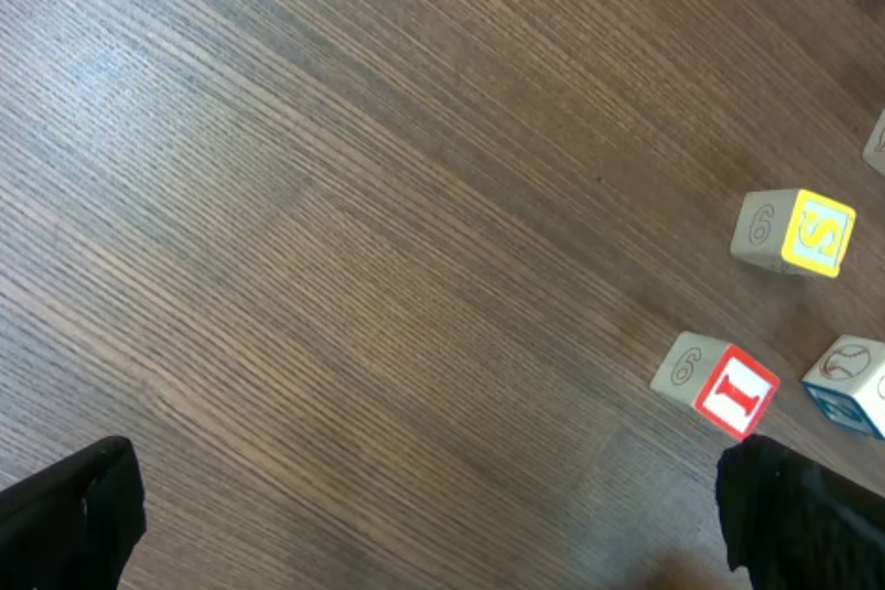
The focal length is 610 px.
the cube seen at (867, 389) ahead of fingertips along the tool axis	13.1 cm
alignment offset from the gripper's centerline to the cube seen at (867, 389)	right: 17.8 cm, then down: 9.0 cm
